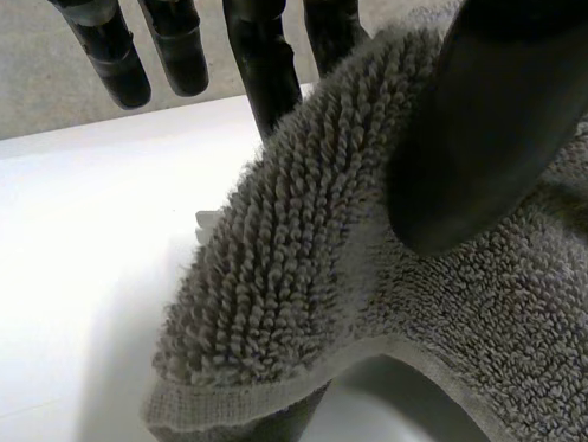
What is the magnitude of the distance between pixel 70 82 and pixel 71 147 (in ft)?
0.47

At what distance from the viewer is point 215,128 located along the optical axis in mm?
540

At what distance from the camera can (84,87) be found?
25.39 inches

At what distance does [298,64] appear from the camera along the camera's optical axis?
70.6cm

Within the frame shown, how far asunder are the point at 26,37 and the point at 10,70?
0.157 feet

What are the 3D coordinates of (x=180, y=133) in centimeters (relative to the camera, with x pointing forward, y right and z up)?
(53.9, -12.8, 9.9)

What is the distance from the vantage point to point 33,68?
621 mm

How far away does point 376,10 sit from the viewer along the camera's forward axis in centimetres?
70.1

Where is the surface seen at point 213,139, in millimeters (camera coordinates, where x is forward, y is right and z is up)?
(501, -84, 86)

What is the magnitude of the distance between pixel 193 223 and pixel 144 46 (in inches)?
16.09

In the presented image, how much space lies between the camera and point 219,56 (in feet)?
2.21

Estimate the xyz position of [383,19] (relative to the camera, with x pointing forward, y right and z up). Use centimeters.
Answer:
(71.0, 13.9, 31.0)

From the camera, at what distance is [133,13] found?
2.019 feet

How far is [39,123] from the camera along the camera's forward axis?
2.128 ft

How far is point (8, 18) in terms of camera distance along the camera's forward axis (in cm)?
59.3
